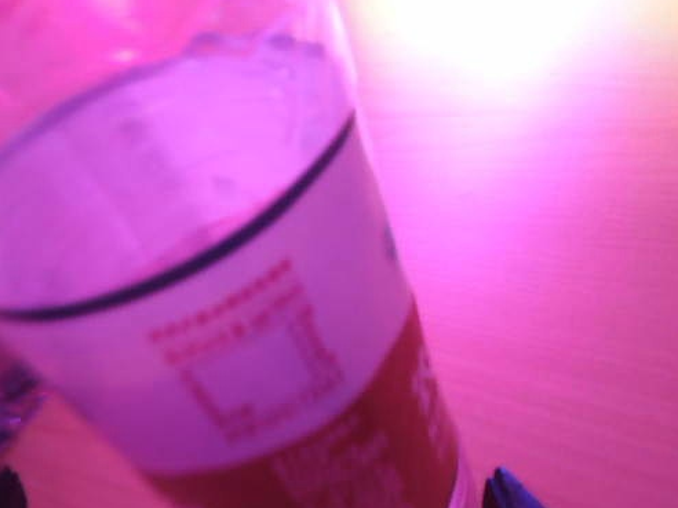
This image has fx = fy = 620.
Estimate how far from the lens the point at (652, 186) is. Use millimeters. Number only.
240
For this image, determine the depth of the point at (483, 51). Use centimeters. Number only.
35.2
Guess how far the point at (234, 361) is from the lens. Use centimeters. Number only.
8.1
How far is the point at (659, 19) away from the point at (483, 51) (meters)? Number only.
0.087
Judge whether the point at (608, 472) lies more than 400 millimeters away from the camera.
No
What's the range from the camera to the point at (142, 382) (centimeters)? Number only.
8.1
